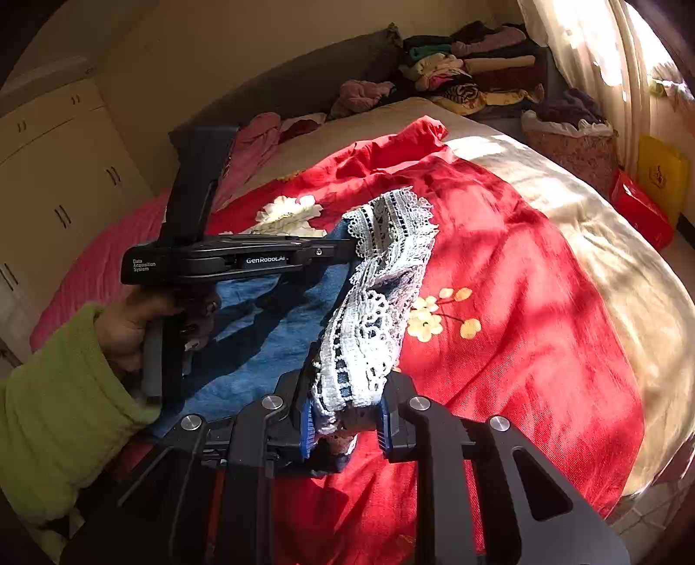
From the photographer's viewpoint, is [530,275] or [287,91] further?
[287,91]

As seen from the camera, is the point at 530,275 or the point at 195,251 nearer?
the point at 195,251

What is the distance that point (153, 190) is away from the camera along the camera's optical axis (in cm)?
231.9

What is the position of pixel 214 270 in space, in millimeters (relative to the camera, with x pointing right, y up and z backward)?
(-74, 9, -138)

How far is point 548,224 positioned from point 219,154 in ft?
0.990

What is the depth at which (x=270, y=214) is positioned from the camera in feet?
1.618

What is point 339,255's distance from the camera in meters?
0.218

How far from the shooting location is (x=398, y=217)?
17.8 cm

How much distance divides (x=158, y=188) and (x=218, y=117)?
3.918 feet

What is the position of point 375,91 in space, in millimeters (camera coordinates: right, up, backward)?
(191, 1227, -1346)

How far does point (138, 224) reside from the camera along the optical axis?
635 mm

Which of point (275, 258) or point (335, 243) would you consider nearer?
point (275, 258)

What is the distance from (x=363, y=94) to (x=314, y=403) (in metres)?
1.793

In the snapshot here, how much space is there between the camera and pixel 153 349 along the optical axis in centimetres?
16.0

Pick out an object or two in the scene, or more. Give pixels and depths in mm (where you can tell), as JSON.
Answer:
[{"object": "yellow bag", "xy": [660, 178]}, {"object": "pants", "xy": [260, 330], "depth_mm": 256}, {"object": "laundry basket", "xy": [573, 143]}, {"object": "lace hem", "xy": [373, 321]}]

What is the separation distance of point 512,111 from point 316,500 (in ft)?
5.921

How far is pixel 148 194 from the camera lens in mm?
2277

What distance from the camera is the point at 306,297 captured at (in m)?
0.262
